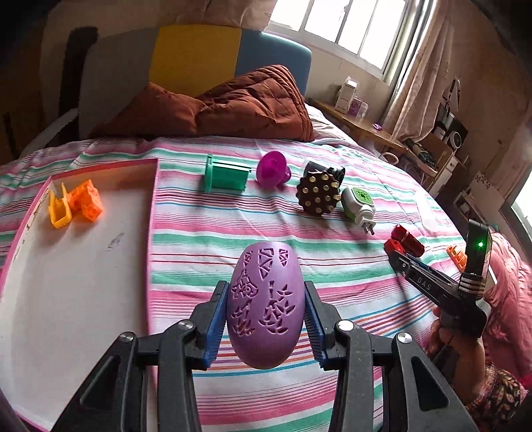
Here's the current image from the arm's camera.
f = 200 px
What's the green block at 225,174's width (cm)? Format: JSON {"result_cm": 4.3}
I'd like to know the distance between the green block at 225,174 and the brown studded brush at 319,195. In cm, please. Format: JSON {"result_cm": 13.1}
